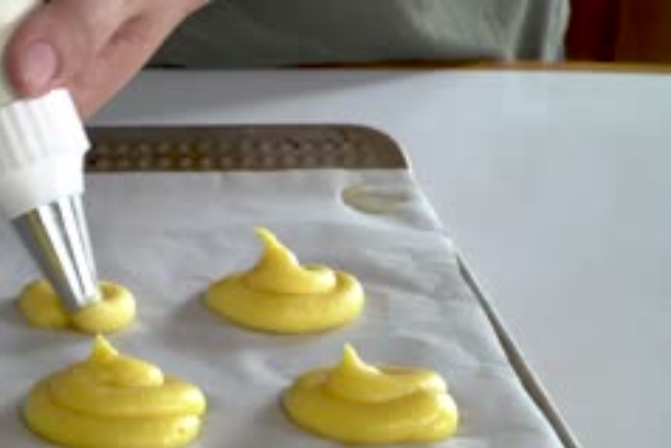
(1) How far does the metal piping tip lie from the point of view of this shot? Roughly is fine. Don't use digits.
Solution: one hundred centimetres
